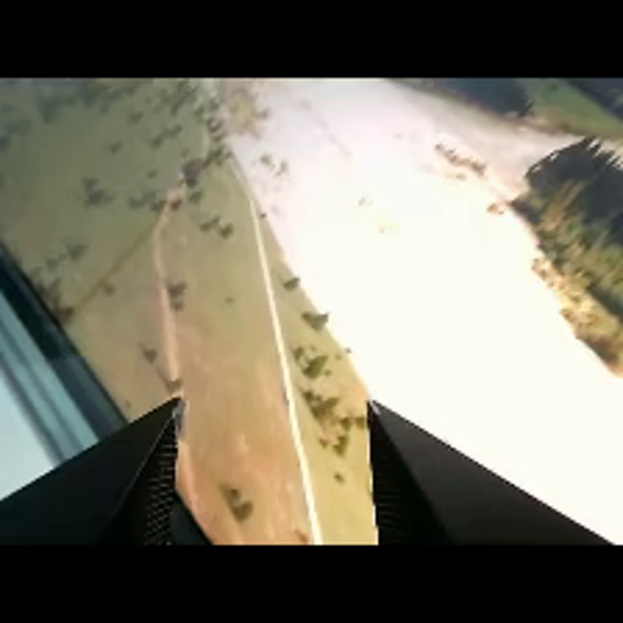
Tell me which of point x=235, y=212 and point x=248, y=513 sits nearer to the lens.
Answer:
point x=248, y=513
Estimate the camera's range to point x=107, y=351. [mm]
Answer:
roughly 540 mm
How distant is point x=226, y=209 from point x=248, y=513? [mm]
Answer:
roughly 250 mm
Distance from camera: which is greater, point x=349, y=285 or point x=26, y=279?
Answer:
point x=26, y=279
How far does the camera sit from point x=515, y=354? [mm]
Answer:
roughly 404 mm
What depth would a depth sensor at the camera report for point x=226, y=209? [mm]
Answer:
roughly 538 mm
